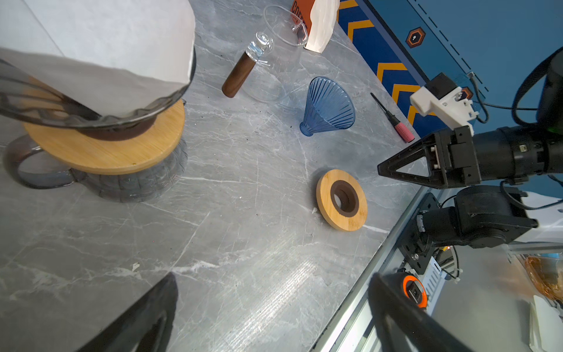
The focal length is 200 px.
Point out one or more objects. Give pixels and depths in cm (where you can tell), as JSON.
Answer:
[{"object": "smoky glass dripper", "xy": [127, 120]}, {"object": "white paper coffee filter", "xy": [107, 45], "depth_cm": 13.1}]

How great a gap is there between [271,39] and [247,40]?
0.17 meters

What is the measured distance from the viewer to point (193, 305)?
0.711ft

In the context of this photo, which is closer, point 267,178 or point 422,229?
point 267,178

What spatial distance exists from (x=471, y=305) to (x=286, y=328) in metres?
0.43

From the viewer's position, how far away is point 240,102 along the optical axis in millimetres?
346

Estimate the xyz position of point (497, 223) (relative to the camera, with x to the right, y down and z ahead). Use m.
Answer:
(0.341, 0.073, 0.301)

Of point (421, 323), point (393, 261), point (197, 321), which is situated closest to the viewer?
point (421, 323)

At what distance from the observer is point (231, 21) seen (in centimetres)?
41.3

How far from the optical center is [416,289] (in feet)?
1.03

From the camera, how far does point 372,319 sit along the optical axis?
0.988 feet

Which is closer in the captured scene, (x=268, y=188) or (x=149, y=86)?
(x=149, y=86)

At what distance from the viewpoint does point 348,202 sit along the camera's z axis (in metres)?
0.35

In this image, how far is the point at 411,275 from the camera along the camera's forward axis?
323mm

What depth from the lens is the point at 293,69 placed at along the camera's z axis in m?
0.44

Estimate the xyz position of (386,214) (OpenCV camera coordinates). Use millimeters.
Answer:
(227, 80, 399)

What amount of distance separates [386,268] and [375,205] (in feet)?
0.35

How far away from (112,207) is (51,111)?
16.0cm
